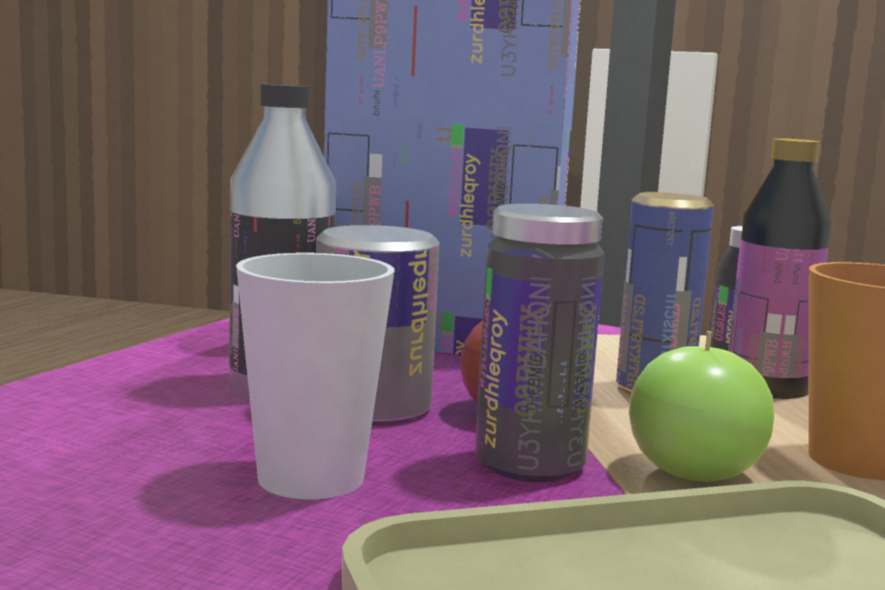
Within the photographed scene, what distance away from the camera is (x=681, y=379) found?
0.52 meters

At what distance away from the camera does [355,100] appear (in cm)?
74.9

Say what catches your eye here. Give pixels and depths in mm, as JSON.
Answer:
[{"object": "jar", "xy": [538, 341], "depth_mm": 513}, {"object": "cup", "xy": [312, 367], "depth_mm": 478}]

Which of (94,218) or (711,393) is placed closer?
(711,393)

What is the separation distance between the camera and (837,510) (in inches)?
19.81

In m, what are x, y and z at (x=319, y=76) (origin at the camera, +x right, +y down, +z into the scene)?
(-0.475, -0.845, 3.958)

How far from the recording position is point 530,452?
525 mm

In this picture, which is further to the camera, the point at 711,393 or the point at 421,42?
the point at 421,42

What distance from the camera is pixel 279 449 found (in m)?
0.49

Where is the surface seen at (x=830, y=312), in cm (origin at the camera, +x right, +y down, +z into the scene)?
(21.0, 0.9, 55.4)

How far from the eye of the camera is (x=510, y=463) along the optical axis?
529mm

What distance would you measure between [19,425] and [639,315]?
1.264 ft

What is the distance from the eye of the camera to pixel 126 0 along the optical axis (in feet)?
13.31

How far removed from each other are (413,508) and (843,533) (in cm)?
20.4

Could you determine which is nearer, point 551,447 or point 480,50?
point 551,447

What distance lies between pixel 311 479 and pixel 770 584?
0.21 meters

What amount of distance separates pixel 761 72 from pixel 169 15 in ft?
7.42

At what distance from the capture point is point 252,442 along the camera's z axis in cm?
57.0
